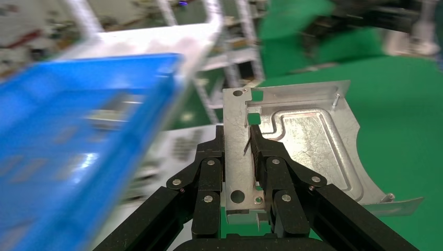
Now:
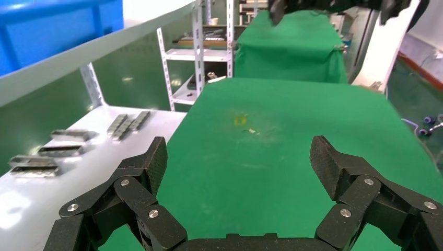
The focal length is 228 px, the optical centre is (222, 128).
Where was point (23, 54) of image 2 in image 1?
[140, 139]
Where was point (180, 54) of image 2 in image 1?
[209, 64]
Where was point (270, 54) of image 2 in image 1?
[294, 41]
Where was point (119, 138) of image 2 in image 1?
[183, 160]
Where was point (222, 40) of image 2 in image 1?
[242, 39]
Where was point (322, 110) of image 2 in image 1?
[364, 93]
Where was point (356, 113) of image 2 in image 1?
[401, 88]
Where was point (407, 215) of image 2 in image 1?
on the gripper
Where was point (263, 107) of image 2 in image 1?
hidden
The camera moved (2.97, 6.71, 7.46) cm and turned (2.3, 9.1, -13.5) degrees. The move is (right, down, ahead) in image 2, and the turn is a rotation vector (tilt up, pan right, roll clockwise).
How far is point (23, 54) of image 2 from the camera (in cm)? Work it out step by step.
Same point in image 1: (140, 139)
Lens distortion: small
Corrected for the turn = (140, 139) rotated by (-2.3, -9.1, 13.5) degrees = (95, 124)
Disparity in x = 95 − 23 = 72 px
Pixels from centre = 95 − 222 = -127 px
Depth = (focal length × move right − pixels from centre × move ahead) ÷ disparity = (228 × 2.97 − (-127) × 7.46) ÷ 72 = (677.16 − (-947.42)) ÷ 72 = 1624.58 ÷ 72 = 22.6 cm
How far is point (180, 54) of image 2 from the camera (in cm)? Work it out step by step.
Same point in image 1: (209, 64)
Lens distortion: small
Corrected for the turn = (209, 64) rotated by (-2.3, -9.1, 13.5) degrees = (187, 67)
Disparity in y = 67 − 54 = 13 px
Pixels from centre = 67 − 128 = -61 px
Depth = (focal length × move down − pixels from centre × move ahead) ÷ disparity = (228 × 6.71 − (-61) × 7.46) ÷ 13 = (1529.88 − (-455.06)) ÷ 13 = 1984.94 ÷ 13 = 152.7 cm
